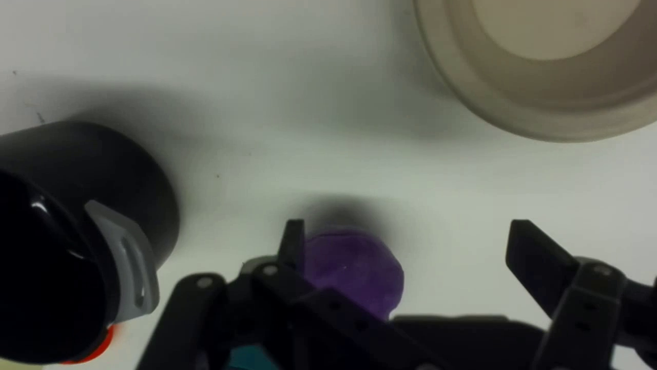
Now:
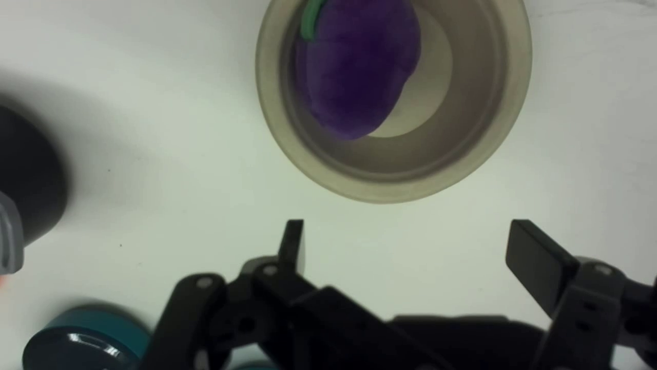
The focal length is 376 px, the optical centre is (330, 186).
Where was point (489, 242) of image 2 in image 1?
out of view
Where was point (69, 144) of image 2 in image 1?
[170, 154]
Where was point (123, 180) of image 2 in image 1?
[236, 185]
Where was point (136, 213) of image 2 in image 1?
[255, 221]
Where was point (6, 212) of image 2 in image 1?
[133, 237]
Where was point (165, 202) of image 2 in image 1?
[286, 201]
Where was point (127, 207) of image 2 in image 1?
[244, 217]
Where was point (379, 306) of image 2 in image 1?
hidden
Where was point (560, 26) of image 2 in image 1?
out of view
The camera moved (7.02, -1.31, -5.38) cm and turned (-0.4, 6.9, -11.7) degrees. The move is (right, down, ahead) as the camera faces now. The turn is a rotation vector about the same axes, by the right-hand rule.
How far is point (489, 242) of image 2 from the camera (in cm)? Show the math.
Match in image 1: out of view, so can't triangulate
Depth by eye ≈ 30.1 cm
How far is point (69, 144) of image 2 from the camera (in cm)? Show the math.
Match in image 1: (170, 154)
Lens distortion: small
Without the rotation = (170, 154) rotated by (0.4, -6.9, 11.7) degrees = (124, 111)
Disparity in x = 124 - 69 = 55 px
Pixels from centre = 124 - 330 = -206 px
Depth = (focal length × move right - pixels from centre × move ahead) / disparity = (376 × 7.02 - (-206) × (-5.38)) / 55 = (2639.52 - 1108.28) / 55 = 1531.24 / 55 = 27.8 cm
